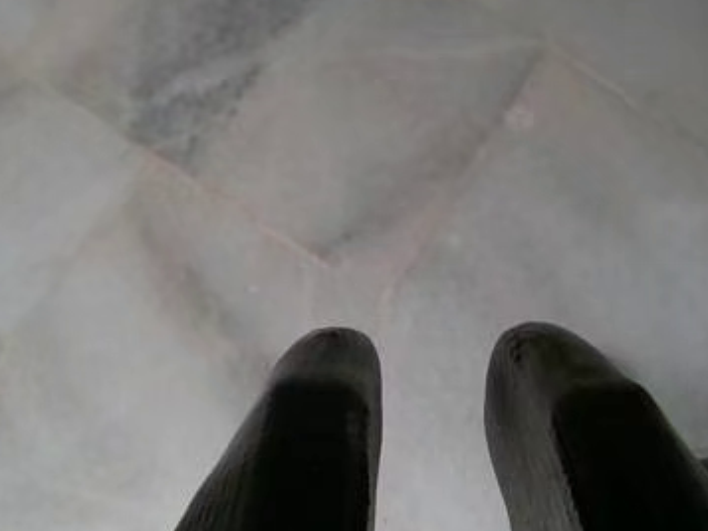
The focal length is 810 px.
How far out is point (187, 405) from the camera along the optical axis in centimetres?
72.9

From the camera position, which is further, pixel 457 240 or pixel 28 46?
pixel 28 46

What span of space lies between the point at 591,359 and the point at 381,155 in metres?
0.616

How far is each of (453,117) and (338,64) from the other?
114 millimetres

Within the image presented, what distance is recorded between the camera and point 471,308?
2.174ft

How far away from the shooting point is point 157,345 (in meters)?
0.740

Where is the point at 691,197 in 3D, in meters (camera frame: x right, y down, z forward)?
(0.266, -0.054, 0.625)

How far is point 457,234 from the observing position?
66.9 cm

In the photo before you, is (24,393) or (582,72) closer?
(582,72)

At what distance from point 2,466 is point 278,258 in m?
0.353

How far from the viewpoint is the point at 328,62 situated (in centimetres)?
70.8

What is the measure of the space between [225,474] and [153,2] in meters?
0.760

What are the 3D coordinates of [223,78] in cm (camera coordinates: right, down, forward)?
(-11.8, -17.0, 73.7)

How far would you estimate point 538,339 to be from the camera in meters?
0.090

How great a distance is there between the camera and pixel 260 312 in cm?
71.2

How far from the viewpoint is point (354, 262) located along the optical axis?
0.691 m

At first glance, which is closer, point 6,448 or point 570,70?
point 570,70

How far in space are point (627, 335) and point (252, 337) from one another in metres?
0.318

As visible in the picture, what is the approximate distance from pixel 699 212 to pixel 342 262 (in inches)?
11.52

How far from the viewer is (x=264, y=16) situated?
72.9 centimetres

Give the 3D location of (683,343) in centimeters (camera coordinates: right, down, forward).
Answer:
(25.9, 6.2, 61.9)
